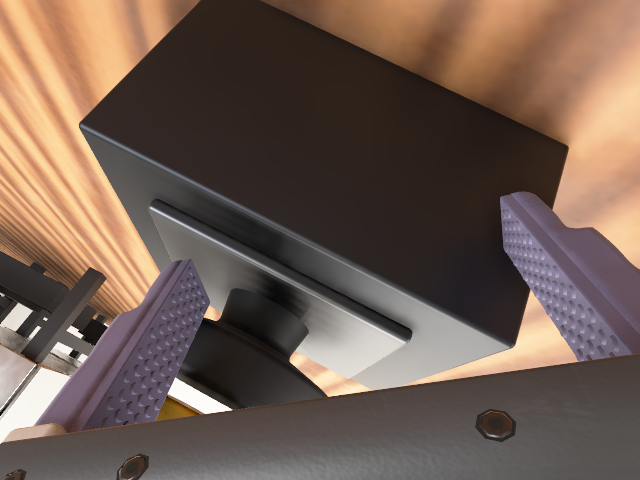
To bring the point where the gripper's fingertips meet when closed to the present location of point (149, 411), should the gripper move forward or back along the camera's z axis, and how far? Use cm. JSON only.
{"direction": "back", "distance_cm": 3.8}

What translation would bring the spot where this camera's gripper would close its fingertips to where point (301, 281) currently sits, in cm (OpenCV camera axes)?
(-1.5, 1.1, 0.7)

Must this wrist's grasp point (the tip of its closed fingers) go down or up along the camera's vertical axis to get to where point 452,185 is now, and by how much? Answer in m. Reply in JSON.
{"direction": "up", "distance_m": 0.024}

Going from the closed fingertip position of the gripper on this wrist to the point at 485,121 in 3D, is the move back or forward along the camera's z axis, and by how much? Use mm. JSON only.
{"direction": "forward", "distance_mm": 19}

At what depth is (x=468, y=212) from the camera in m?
0.152

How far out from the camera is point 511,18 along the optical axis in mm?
144

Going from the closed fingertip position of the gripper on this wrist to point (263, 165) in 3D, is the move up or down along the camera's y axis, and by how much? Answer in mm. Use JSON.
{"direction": "up", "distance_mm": 30}

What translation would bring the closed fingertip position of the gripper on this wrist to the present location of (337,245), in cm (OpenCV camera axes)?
(-0.3, -0.3, -1.2)

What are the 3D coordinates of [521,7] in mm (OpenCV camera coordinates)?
(65, -74, 140)

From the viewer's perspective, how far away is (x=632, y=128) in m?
0.156

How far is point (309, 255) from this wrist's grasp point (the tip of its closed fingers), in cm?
1.3

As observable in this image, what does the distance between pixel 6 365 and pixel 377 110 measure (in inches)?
39.10

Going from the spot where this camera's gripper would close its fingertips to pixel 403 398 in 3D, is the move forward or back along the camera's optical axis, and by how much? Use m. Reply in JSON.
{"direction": "back", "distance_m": 0.091}

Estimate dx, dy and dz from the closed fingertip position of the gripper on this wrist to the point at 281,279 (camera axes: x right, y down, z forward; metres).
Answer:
(-0.022, 0.010, 0.008)

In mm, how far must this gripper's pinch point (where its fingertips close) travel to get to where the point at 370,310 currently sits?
24

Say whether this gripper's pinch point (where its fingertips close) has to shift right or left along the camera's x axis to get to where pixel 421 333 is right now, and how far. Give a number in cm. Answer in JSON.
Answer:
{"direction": "right", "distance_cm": 2.9}

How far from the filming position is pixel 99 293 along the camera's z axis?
136.6 cm

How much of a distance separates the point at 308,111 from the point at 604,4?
0.317 ft

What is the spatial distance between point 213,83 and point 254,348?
98 mm

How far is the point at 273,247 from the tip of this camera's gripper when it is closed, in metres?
0.025
